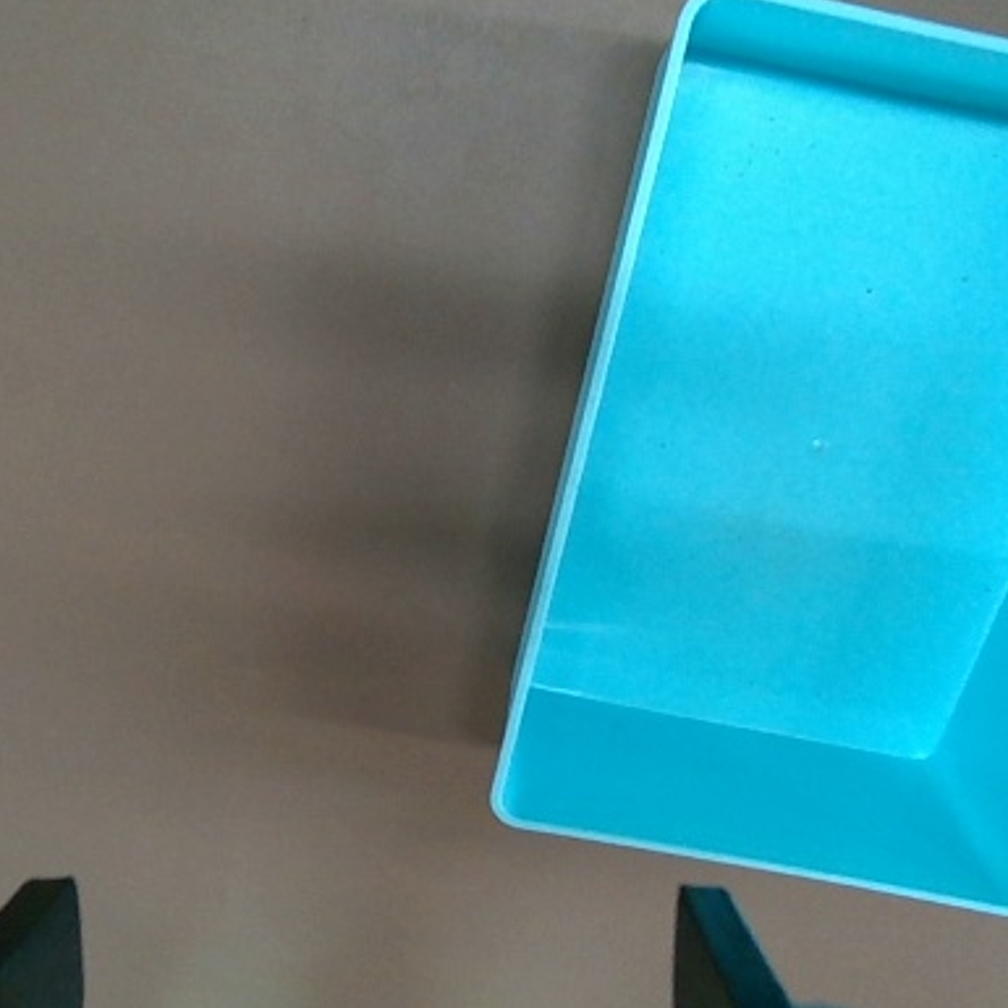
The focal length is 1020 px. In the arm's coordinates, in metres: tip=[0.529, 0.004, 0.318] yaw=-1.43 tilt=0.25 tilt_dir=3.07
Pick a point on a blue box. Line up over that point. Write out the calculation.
Blue box: pixel (894, 462)
Going straight down, the gripper lands at: (460, 422)
Offset right in the picture ≈ 0.200 m
Offset up in the picture ≈ -0.018 m
Picture right, in the arm's axes = (cos(yaw), sin(yaw)) = (cos(-1.43), sin(-1.43)) = (0.140, -0.990)
Picture up, in the arm's axes = (-sin(yaw), cos(yaw)) = (0.990, 0.140)
Move = offset right · picture right + offset up · picture up = 0.200 · (0.140, -0.990) + (-0.018) · (0.990, 0.140) = (0.010, -0.201) m
New position = tip + move = (0.529, 0.004) + (0.010, -0.201) = (0.539, -0.197) m
Distance to move = √(0.010² + (-0.201)²) = 0.201 m
Already lined up (within 0.02 m)? 0.201 ≥ 0.02, so no
